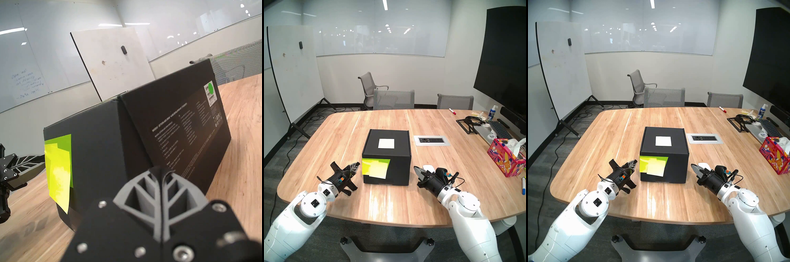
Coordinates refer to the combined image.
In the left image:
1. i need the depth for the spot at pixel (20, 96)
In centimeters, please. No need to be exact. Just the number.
177
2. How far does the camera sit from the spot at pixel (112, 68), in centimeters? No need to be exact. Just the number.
232
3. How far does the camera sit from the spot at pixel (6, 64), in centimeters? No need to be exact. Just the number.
167
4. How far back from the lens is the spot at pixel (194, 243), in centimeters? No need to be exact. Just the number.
5
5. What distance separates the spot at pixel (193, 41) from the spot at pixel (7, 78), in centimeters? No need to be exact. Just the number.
249
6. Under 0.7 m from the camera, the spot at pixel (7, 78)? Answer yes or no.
no
